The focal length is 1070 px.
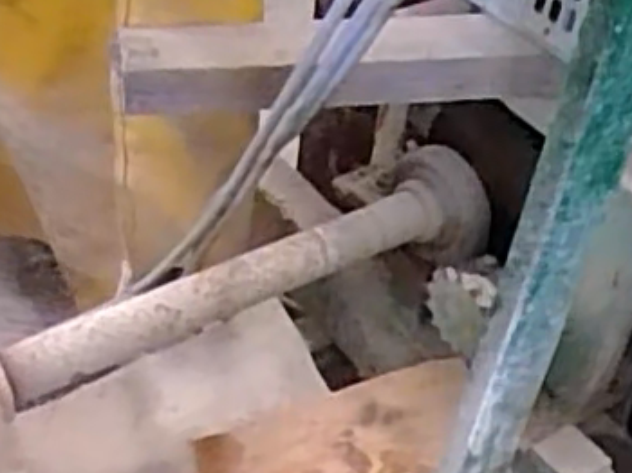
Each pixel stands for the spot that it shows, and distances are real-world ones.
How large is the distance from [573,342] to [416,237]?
0.490 ft

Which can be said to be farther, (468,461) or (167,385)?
(167,385)

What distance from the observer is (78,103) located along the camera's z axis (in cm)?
95.1

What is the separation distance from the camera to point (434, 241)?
2.887 ft

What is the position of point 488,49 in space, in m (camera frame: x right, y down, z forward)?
(0.135, -0.146, 0.828)

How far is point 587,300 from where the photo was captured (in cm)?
81.7

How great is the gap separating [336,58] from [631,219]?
270mm

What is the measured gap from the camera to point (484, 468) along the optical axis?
0.688m

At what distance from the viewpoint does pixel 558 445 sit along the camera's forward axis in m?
0.878

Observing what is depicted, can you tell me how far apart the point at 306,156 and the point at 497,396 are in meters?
0.842

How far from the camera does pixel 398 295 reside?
0.978 metres

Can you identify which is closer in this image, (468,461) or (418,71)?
(468,461)

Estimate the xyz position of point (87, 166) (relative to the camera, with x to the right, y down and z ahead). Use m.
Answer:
(-0.219, -0.067, 1.025)

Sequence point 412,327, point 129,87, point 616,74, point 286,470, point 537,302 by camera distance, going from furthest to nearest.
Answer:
point 412,327 → point 286,470 → point 129,87 → point 537,302 → point 616,74

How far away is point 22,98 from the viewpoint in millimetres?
987

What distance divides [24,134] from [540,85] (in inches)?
19.77

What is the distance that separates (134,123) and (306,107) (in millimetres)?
229

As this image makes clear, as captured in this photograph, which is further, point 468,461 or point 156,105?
point 156,105

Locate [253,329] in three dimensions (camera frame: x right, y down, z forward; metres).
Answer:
(-0.060, 0.089, 1.037)

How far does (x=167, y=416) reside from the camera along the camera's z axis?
37.64 inches

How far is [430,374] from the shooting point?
910mm

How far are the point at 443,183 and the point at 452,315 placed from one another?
0.393 ft

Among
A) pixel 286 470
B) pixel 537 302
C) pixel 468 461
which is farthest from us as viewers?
pixel 286 470
